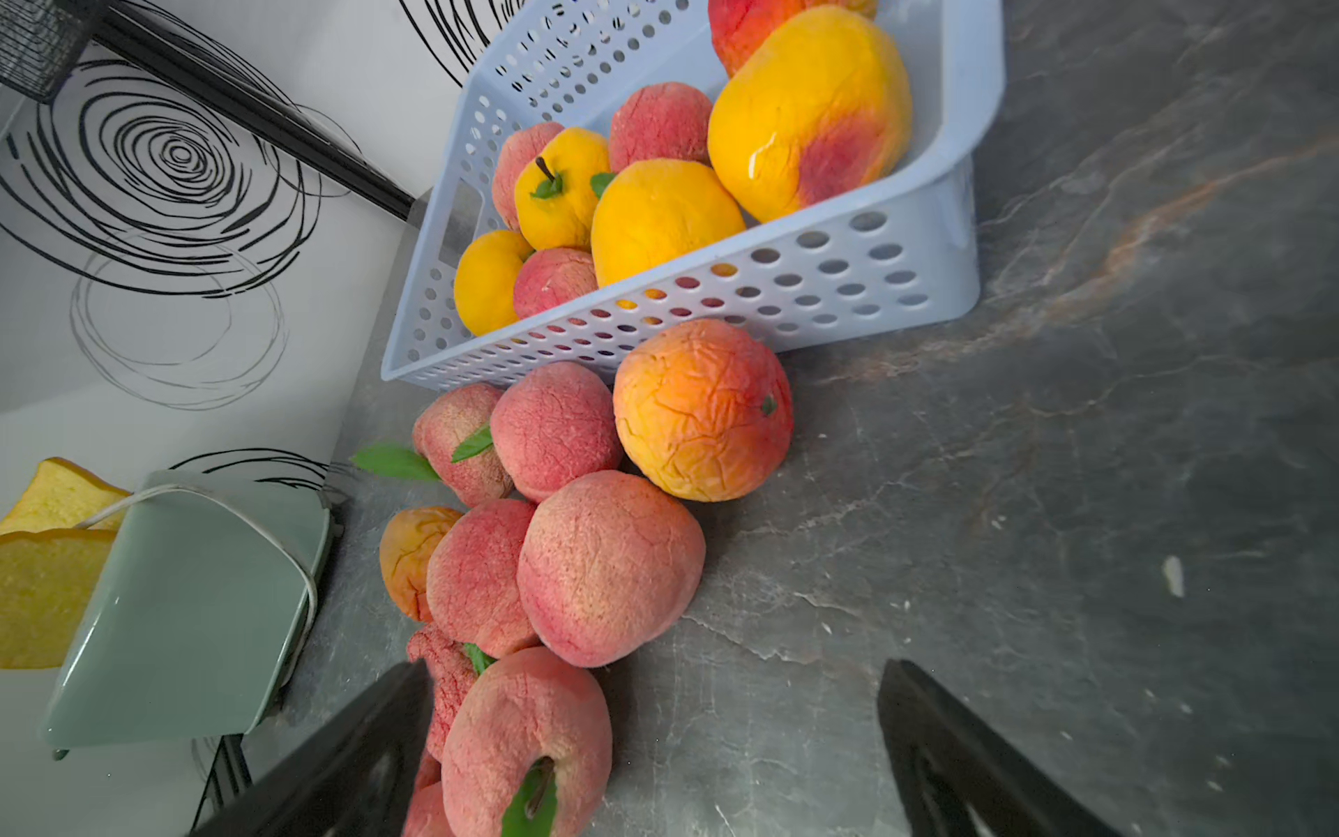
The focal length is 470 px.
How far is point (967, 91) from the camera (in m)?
0.097
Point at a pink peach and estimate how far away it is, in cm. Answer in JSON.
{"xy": [555, 437], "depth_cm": 21.1}
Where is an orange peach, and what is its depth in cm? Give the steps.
Location: (537, 710)
Edges: (445, 742), (611, 742)
Size in pixels = 611 - 445 = 166 px
Real size: about 6.3 cm
Distance = focal length * real size / size in pixels = 470 * 6.3 / 166 = 17.8 cm
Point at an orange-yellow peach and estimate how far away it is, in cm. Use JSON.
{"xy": [704, 420], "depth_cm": 15.3}
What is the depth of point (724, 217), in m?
0.193
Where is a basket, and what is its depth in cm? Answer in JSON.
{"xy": [862, 266], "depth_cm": 13.9}
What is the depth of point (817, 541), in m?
0.176
